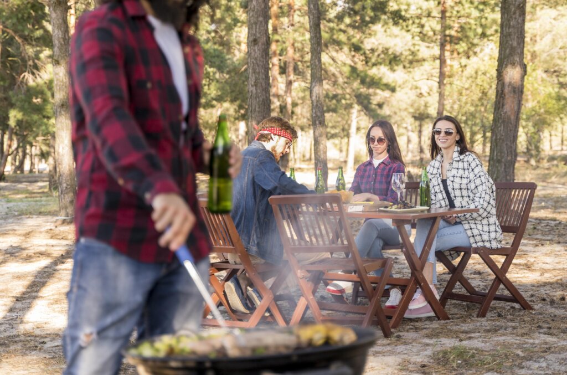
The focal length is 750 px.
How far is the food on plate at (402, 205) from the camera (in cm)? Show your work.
Endpoints: (385, 207), (415, 206)
Real size ≈ 24.6 cm
Size in pixels = √((415 - 385)² + (207 - 206)²) = 30 px
Depth = focal length × real size / size in pixels = 750 × 24.6 / 30 = 615.0 cm
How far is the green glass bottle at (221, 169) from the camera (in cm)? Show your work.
Endpoints: (220, 115), (219, 213)
Real size ≈ 31.8 cm
Size in pixels = √((220 - 219)² + (213 - 115)²) = 98 px
Depth = focal length × real size / size in pixels = 750 × 31.8 / 98 = 243.4 cm
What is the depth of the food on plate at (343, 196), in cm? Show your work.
Endpoints: (326, 192), (353, 195)
Real size ≈ 23.9 cm
Size in pixels = √((353 - 326)² + (195 - 192)²) = 27 px
Depth = focal length × real size / size in pixels = 750 × 23.9 / 27 = 663.9 cm
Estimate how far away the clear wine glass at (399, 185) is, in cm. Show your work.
Endpoints: (401, 172), (398, 202)
Real size ≈ 26.0 cm
Size in pixels = √((401 - 398)² + (202 - 172)²) = 30 px
Depth = focal length × real size / size in pixels = 750 × 26.0 / 30 = 650.0 cm
